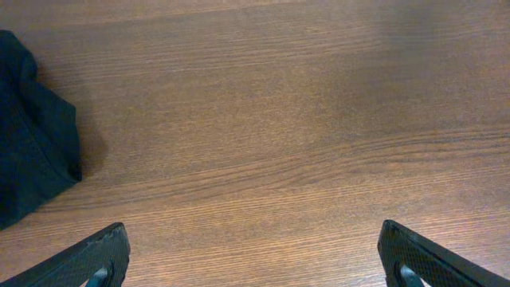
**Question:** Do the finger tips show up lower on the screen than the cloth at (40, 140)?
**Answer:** yes

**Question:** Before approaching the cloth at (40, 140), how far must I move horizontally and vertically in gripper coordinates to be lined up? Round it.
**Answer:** 0.22 m left / 0.04 m down

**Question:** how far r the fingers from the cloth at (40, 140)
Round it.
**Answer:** 0.28 m

